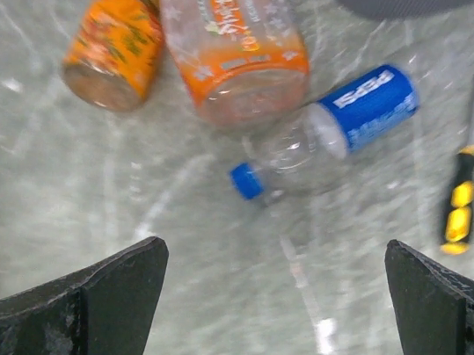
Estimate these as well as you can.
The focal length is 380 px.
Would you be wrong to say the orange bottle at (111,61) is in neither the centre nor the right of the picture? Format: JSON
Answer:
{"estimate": "no"}
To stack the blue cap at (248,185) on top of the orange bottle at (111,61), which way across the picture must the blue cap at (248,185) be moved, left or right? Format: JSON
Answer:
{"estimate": "left"}
